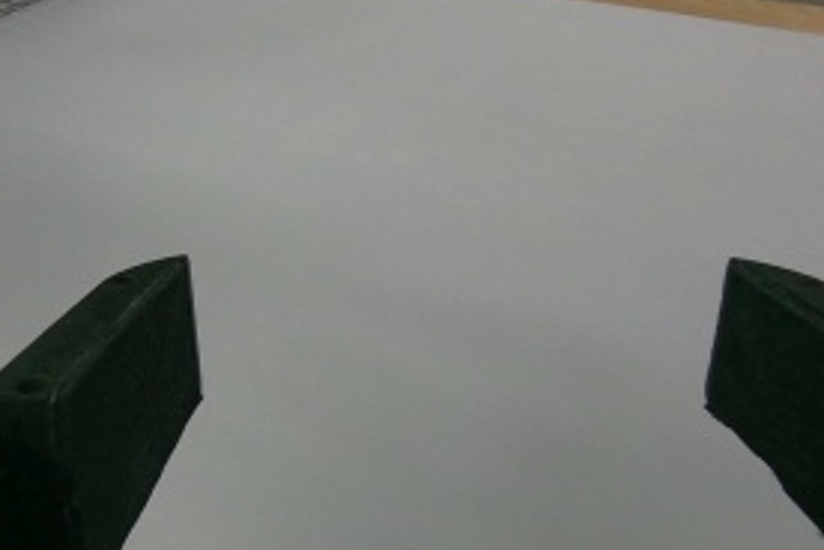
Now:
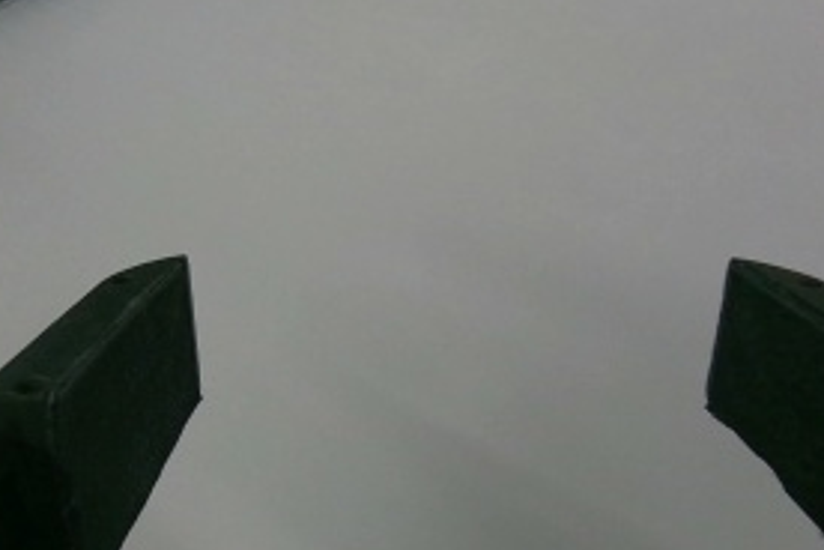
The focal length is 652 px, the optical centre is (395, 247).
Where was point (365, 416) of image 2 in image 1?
[215, 486]
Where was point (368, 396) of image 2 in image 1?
[218, 464]
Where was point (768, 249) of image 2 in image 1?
[592, 286]
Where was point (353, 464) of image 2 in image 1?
[202, 536]
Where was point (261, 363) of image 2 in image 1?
hidden
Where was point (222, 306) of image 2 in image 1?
hidden
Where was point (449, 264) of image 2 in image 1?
[300, 326]
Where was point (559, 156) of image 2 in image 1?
[406, 215]
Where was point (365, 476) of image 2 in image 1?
[213, 547]
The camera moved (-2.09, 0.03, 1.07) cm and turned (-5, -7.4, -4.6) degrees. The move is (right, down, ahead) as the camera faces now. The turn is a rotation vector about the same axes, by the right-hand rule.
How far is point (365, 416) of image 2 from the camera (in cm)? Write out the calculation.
Same point in image 1: (215, 486)
Lens distortion: small
With the camera's turn undone = (215, 486) rotated by (5, 7.4, 4.6) degrees = (291, 407)
Shift in x = 291 - 365 = -74 px
Pixels from centre = 291 - 395 = -104 px
Depth = (focal length * move right - pixels from centre * move ahead) / shift = (652 * (-2.09) - (-104) * 1.07) / (-74) = (-1362.68 - (-111.28)) / (-74) = -1251.4 / (-74) = 16.9 cm
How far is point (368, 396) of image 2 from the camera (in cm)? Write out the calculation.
Same point in image 1: (218, 464)
Lens distortion: small
With the camera's turn undone = (218, 464) rotated by (5, 7.4, 4.6) degrees = (295, 387)
Shift in x = 295 - 368 = -73 px
Pixels from centre = 295 - 395 = -100 px
Depth = (focal length * move right - pixels from centre * move ahead) / shift = (652 * (-2.09) - (-100) * 1.07) / (-73) = (-1362.68 - (-107)) / (-73) = -1255.68 / (-73) = 17.2 cm
